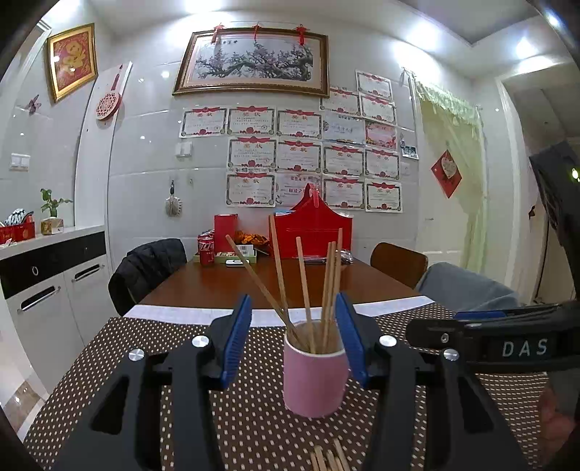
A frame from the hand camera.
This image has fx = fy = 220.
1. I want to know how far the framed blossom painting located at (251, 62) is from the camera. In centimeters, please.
104.5 cm
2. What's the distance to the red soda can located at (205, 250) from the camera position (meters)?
0.880 m
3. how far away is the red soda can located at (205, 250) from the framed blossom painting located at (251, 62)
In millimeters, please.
1181 mm
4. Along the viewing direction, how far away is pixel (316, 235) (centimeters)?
108.4 cm
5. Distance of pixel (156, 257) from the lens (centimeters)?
76.1 cm
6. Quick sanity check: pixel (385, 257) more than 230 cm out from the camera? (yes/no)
No
